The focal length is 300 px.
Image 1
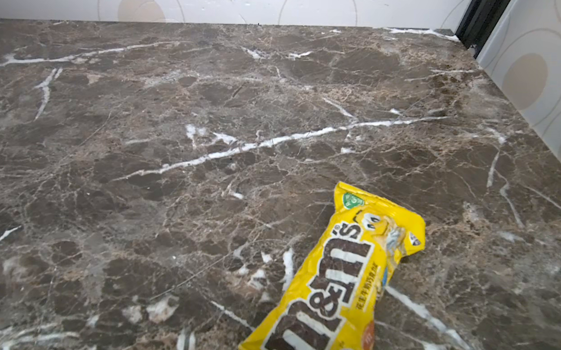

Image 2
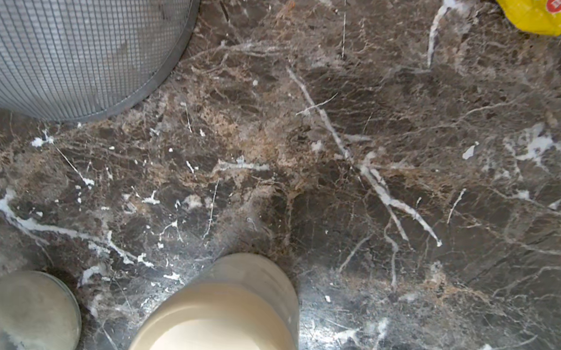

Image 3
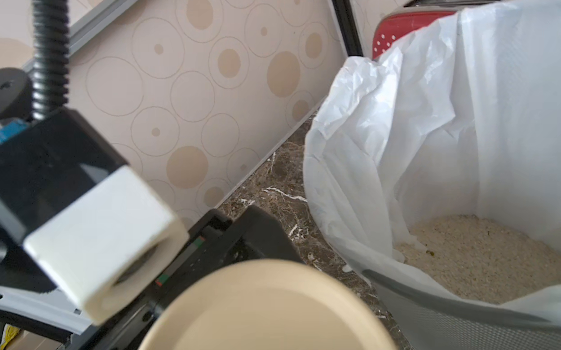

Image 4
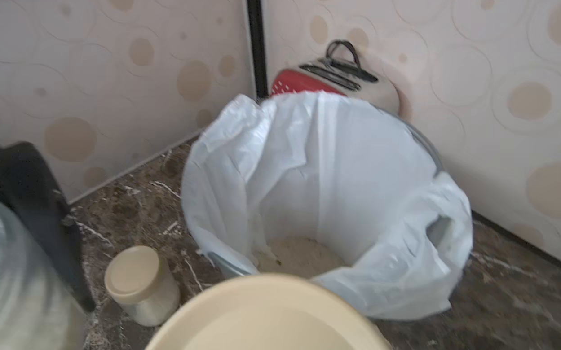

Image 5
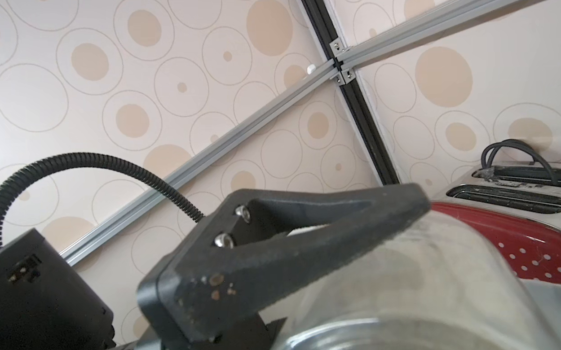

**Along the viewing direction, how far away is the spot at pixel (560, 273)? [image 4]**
That's 20.5 inches.

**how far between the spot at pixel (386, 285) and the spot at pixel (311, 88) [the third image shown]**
~30.3 inches

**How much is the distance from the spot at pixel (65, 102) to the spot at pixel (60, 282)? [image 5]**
Best guess: 20.2 inches.

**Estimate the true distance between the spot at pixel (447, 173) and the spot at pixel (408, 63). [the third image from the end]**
About 5.8 inches.

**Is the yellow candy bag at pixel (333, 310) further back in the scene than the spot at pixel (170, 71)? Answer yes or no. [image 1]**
No.

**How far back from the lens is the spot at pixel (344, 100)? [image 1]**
I'd say 11.3 inches.

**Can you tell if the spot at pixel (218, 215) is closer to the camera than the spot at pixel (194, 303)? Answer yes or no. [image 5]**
No.

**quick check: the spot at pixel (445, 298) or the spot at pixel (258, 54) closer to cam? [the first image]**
The spot at pixel (445, 298).

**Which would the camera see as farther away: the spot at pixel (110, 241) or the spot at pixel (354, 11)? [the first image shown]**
The spot at pixel (354, 11) is the more distant one.

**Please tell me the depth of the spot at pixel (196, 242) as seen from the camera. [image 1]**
Depth: 7.1 inches.

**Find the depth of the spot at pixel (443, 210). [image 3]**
Maybe 17.1 inches.

